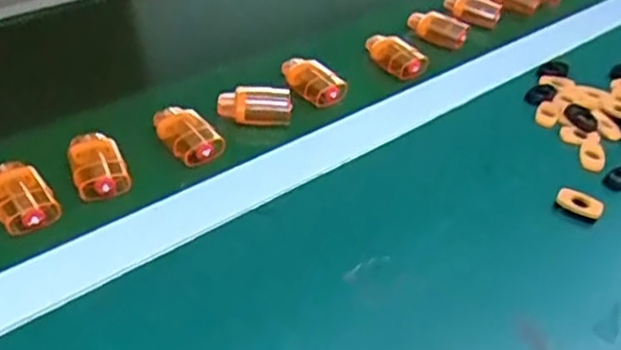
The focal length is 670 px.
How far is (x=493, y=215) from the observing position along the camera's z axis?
0.508 meters

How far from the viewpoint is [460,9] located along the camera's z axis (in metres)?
0.720

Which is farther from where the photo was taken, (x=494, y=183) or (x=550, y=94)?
(x=550, y=94)

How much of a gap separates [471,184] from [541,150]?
8.0 centimetres

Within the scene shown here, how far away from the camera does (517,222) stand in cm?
50.6

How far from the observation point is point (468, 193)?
1.696 ft

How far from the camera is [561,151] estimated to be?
55.8 centimetres

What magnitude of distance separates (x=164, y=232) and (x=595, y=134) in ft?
1.214

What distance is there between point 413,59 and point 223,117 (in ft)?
0.625

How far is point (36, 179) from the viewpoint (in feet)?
1.484

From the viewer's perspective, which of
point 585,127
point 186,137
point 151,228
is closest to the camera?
point 151,228

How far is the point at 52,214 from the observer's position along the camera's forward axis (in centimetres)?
43.9

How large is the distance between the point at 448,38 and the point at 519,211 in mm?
238

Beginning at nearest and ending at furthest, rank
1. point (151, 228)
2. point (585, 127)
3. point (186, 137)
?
point (151, 228), point (186, 137), point (585, 127)

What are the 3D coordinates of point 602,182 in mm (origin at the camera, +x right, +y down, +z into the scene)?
(232, 6, 529)

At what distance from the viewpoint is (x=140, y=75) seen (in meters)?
0.890

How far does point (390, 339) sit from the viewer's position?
492mm

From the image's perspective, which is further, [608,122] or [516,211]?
[608,122]

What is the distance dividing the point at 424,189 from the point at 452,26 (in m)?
0.225

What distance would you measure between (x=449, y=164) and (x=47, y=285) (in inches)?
12.12

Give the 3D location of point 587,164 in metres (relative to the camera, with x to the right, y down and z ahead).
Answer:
(0.228, -0.009, 0.547)

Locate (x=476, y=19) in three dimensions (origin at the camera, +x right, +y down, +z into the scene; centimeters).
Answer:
(17.6, -16.4, 70.4)
